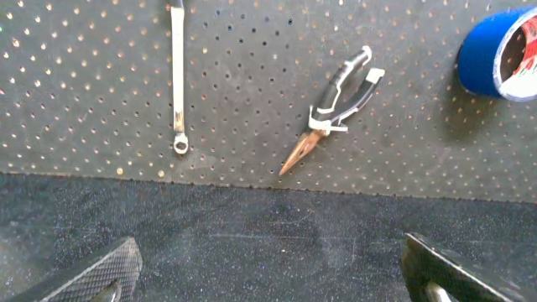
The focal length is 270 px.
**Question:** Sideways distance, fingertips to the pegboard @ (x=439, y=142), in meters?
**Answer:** 0.231 m right

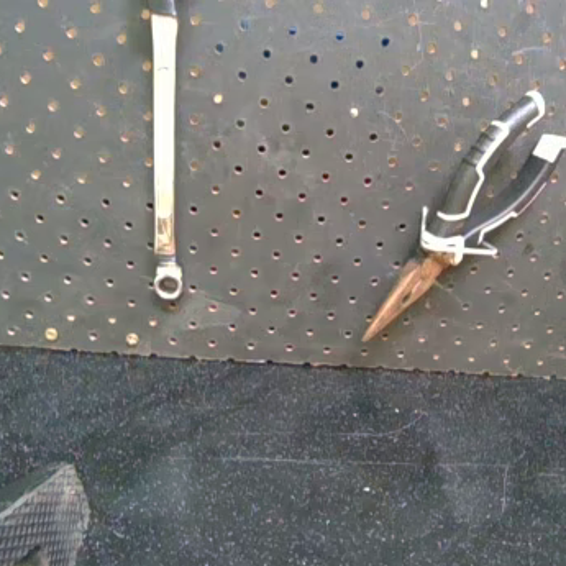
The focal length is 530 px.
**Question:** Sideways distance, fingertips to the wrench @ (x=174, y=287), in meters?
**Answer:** 0.106 m left

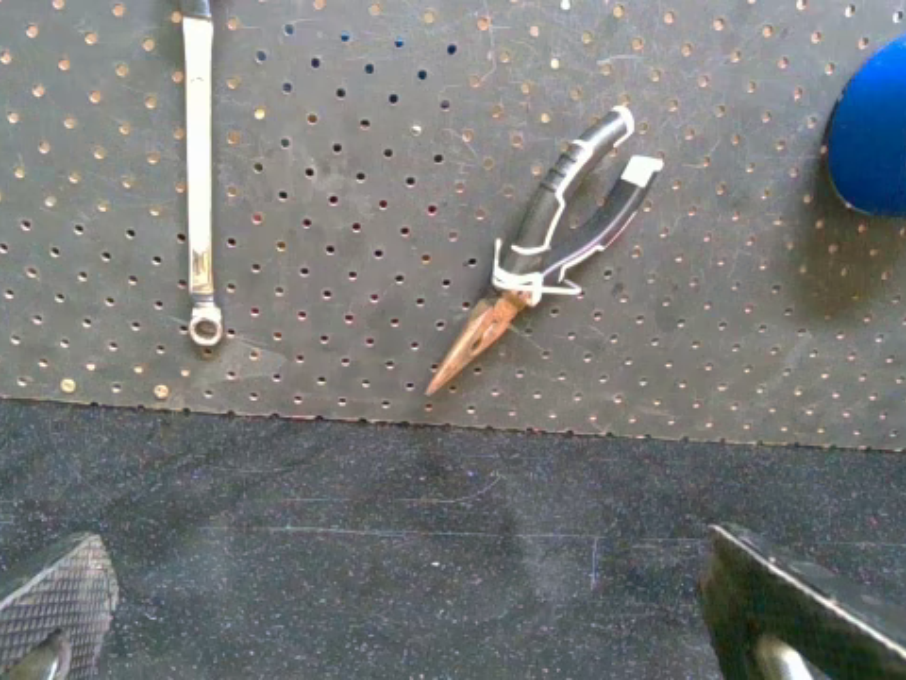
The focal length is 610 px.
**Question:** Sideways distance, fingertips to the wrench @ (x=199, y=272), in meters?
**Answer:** 0.110 m left

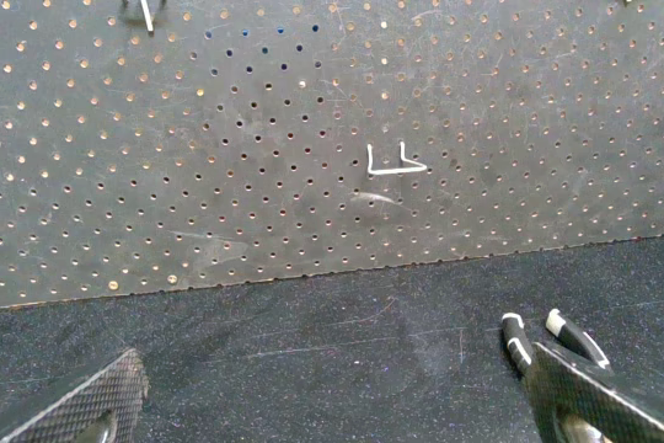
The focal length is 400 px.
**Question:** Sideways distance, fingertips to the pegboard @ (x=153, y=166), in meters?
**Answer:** 0.146 m left

